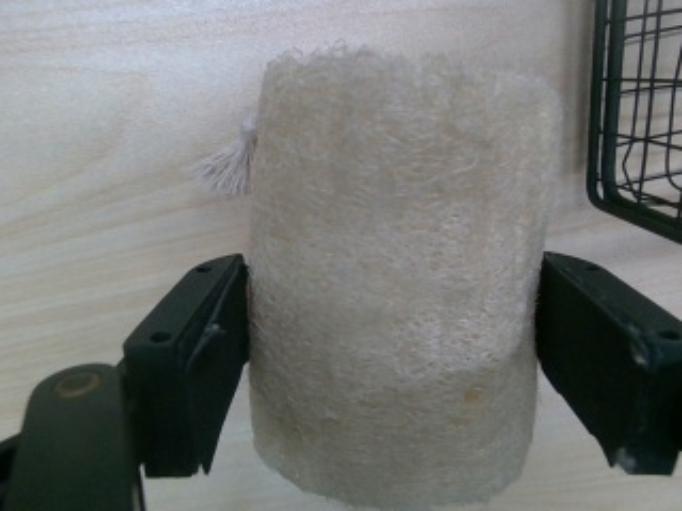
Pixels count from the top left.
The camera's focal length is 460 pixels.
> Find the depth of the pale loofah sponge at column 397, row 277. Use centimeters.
7.5
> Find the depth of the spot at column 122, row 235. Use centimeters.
13.1
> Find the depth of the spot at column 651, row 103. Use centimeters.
12.6
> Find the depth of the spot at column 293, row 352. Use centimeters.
8.2
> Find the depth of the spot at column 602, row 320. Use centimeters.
7.4
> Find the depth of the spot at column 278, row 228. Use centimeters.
8.0
